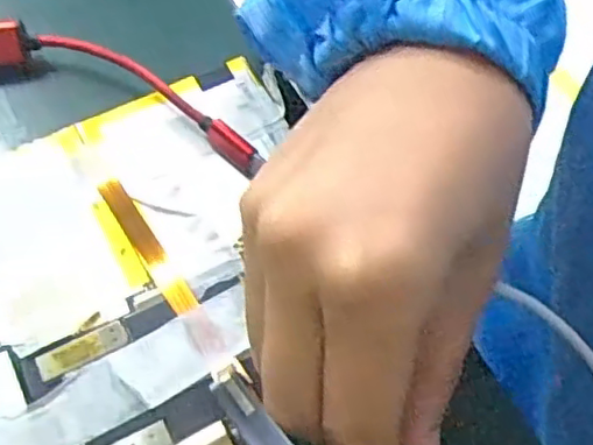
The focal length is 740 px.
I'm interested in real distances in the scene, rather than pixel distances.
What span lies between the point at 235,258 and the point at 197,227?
17 millimetres

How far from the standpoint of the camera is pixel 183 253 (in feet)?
0.753

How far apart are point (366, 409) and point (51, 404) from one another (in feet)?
0.319

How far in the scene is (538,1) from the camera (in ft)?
0.592

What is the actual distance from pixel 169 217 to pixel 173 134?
0.107ft

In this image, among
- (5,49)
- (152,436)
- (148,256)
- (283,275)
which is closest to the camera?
(283,275)

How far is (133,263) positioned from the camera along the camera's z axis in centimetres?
22.9

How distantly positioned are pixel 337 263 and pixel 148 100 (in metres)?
0.136

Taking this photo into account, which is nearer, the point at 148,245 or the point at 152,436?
the point at 152,436

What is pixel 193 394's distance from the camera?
0.681ft

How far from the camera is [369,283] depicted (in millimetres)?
146

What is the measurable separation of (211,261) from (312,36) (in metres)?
0.076

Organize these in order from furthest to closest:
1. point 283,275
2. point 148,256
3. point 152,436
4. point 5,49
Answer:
point 5,49
point 148,256
point 152,436
point 283,275

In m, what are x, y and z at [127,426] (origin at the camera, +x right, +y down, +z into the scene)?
(-0.046, 0.056, 0.204)

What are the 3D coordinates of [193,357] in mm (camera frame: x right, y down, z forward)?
(-29, 39, 212)

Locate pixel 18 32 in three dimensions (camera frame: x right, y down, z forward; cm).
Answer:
(-9.9, -6.8, 26.3)

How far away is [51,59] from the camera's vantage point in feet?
0.885

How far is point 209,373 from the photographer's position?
0.209 m

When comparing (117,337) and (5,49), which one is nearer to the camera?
(117,337)

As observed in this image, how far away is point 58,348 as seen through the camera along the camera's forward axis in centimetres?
21.4

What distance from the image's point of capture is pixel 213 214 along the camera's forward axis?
23.7 cm

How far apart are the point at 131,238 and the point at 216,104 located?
0.058m

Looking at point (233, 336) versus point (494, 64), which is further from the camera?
point (233, 336)
